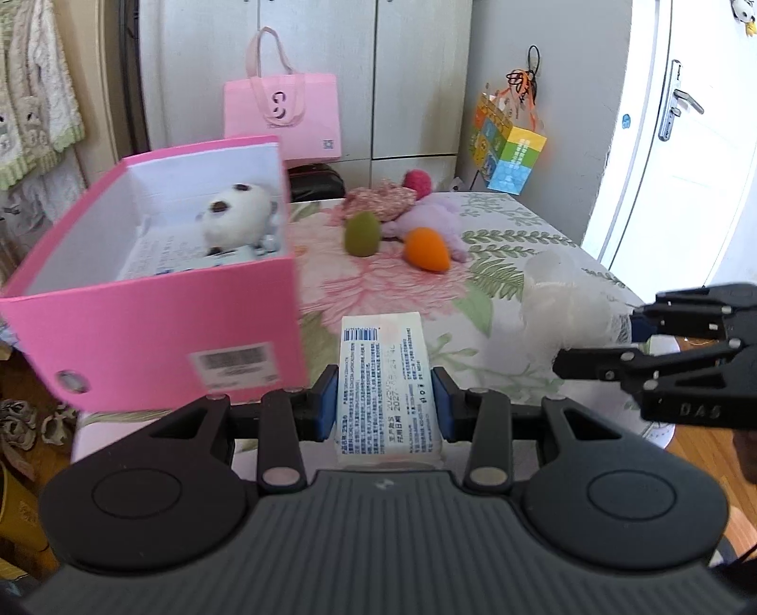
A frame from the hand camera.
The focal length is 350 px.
<question>Taking x to grow rightward, would the offset dx = x_object - x_centre for the pink box at 137,342 be negative or positive?</question>
<answer>negative</answer>
<question>Suppose a toy car drives from the pink box at 137,342 straight to the photo's left side. Does it have to cross the middle of the photo?</question>
<answer>no</answer>
